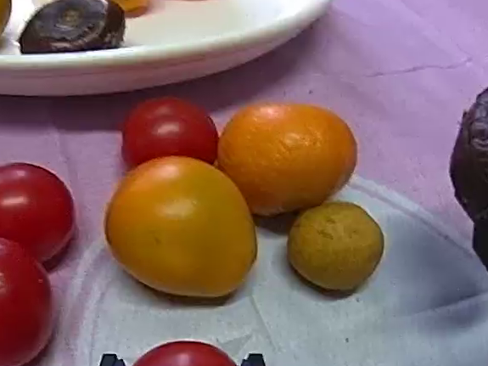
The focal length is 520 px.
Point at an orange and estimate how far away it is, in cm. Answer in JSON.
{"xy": [288, 156], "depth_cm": 14.6}
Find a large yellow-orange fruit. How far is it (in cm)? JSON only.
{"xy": [182, 227], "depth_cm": 12.9}
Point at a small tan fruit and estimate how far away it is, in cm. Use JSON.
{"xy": [334, 245], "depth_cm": 14.1}
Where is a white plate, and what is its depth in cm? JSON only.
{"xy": [273, 25], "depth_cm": 17.6}
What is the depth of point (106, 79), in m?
0.17
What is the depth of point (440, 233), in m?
0.17
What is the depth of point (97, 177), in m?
0.17
